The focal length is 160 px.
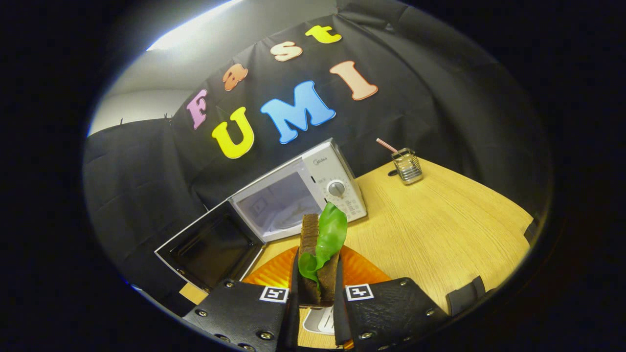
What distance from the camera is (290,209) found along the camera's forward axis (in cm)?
63.8

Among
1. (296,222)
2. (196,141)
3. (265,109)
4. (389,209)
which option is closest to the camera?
(389,209)

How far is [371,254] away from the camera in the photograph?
10.57 inches

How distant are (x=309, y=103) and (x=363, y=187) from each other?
21.38 inches

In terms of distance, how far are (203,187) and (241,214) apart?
2.530 ft

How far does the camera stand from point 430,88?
1.627 feet

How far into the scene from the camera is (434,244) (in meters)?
0.20

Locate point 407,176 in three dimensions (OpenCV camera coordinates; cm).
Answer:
(27.0, -2.0, 43.3)

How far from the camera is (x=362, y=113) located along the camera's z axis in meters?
0.69

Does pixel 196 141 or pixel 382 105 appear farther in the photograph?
pixel 196 141

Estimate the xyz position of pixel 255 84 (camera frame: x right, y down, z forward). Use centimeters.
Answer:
(-37.2, -66.1, 72.5)

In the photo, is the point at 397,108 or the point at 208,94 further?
the point at 208,94

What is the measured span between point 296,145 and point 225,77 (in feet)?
2.67

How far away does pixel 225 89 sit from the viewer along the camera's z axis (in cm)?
75.8

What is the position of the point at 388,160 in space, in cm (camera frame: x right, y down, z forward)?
(34.7, -12.4, 73.6)

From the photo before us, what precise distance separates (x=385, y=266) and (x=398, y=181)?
1.212 ft

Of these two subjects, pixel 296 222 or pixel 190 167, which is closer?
pixel 296 222

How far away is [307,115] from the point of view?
2.451 ft

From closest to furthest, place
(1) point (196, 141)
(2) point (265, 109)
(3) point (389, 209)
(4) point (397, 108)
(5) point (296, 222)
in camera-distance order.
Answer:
1. (3) point (389, 209)
2. (5) point (296, 222)
3. (4) point (397, 108)
4. (2) point (265, 109)
5. (1) point (196, 141)

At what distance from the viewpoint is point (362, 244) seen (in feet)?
1.04

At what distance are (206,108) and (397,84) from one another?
1.21 metres

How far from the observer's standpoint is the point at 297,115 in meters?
0.75

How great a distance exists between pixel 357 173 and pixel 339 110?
37.7 cm
